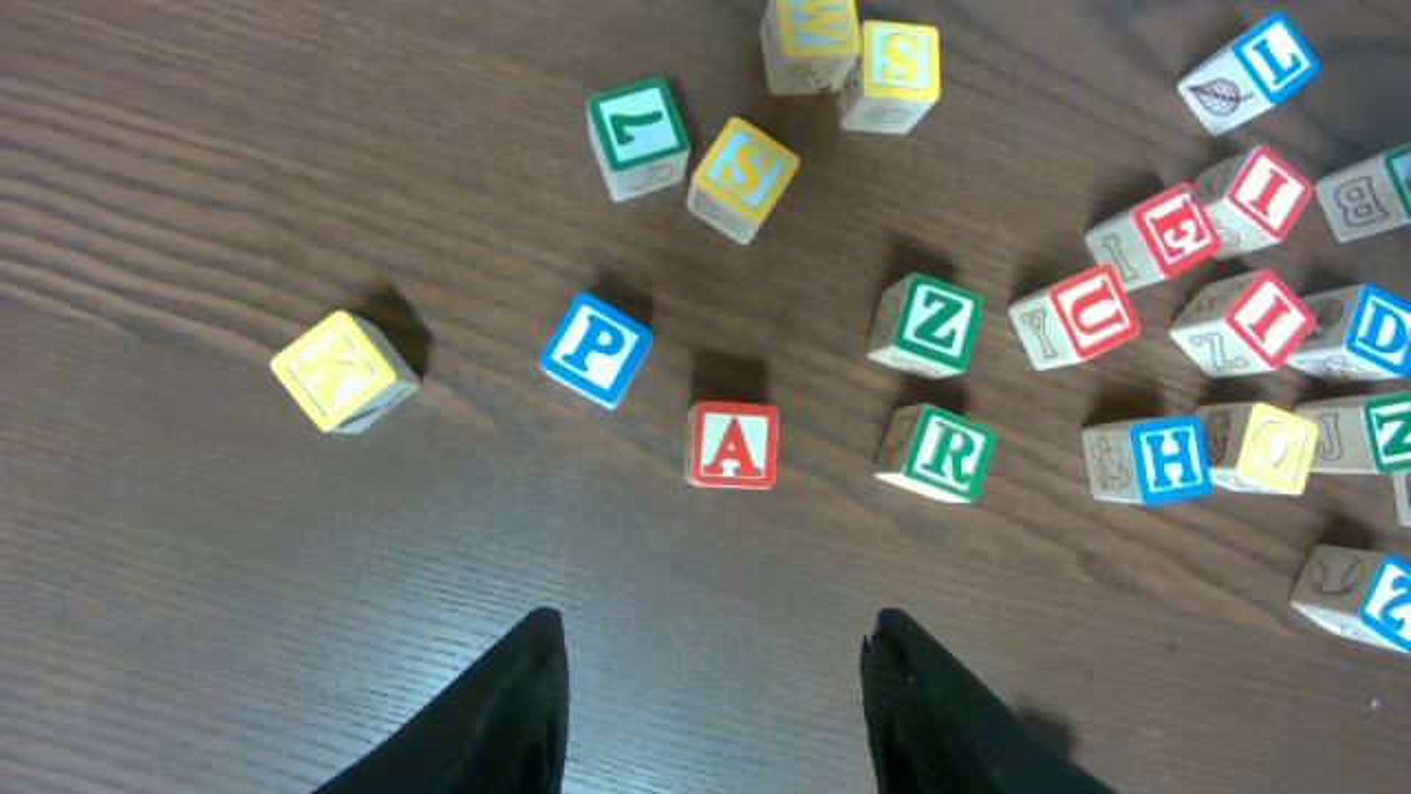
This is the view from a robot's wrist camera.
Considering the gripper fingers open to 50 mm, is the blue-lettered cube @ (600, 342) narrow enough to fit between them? Yes
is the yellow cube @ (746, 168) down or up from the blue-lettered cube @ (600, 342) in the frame Up
